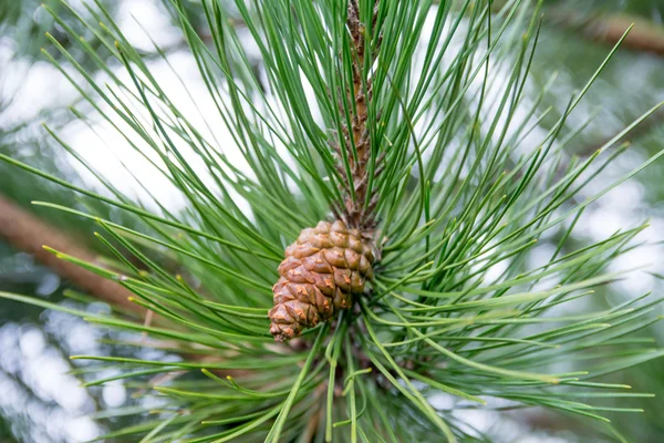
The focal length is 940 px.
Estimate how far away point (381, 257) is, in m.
0.42
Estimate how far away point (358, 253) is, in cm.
39.7
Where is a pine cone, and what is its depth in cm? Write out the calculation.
Position in the image: (319, 277)
Opposite edges: (273, 335), (358, 229)
Size in pixels = √((358 − 273)² + (335 − 229)²) = 136 px
True size ≈ 5.6 cm
Depth = focal length × true size ÷ size in pixels = 940 × 5.6 ÷ 136 = 38.7 cm
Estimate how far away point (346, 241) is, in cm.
39.8
